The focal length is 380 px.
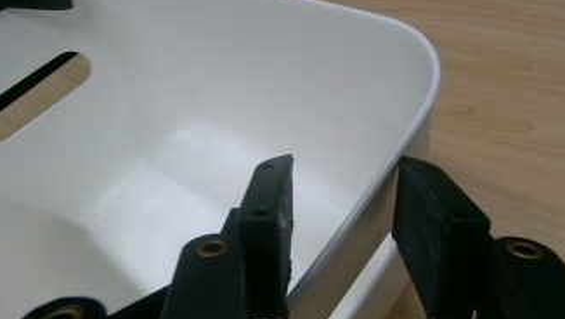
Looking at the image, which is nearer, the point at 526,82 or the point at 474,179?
the point at 474,179

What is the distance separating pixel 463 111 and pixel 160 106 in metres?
0.238

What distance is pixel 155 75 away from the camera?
0.956ft

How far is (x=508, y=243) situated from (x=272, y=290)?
46mm

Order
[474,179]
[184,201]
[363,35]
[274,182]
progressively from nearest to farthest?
[274,182]
[363,35]
[474,179]
[184,201]

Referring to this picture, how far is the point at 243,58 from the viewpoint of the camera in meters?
0.236

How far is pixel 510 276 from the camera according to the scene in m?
0.059

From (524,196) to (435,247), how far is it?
200mm

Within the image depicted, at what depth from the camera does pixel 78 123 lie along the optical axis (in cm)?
28.4

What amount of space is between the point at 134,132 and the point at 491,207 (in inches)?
10.53

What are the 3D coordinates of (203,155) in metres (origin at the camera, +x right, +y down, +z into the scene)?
(-0.062, -0.003, 0.305)

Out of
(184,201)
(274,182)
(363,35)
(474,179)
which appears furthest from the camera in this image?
(184,201)

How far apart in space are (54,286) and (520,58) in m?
0.388

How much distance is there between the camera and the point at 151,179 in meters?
0.306

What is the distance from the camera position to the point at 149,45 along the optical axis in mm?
279

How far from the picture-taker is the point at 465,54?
32.6 centimetres

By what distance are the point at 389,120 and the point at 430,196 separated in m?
0.113

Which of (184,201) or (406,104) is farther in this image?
(184,201)

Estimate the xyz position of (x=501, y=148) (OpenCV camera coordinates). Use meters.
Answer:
(0.155, -0.008, 0.257)

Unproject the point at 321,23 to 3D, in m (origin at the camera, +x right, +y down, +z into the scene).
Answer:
(0.019, -0.065, 0.181)

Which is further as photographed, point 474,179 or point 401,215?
point 474,179

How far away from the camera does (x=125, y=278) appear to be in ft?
0.845

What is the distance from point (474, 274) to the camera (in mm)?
71
